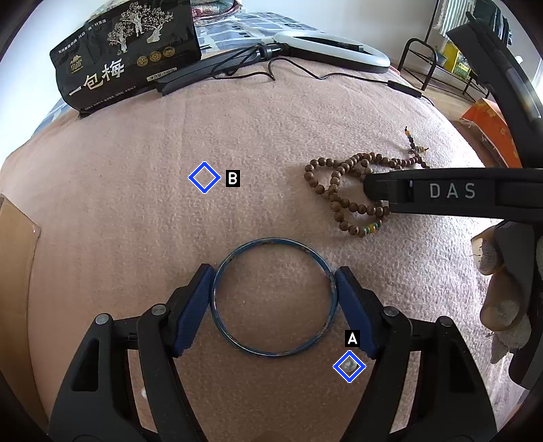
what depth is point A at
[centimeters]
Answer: 8.6
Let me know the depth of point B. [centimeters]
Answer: 14.9
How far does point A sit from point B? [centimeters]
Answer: 15.7
